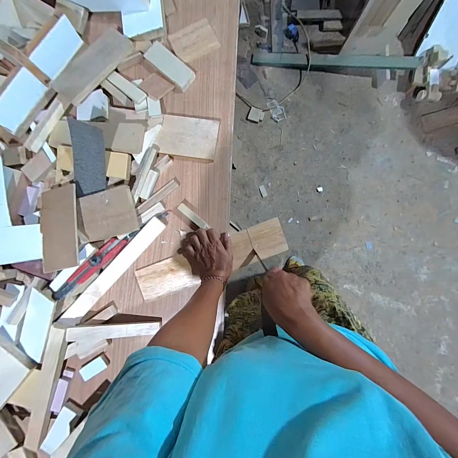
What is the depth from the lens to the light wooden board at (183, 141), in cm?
50.4
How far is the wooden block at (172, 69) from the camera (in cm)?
51.2
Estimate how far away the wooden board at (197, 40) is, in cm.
52.1
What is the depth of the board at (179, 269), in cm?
49.8
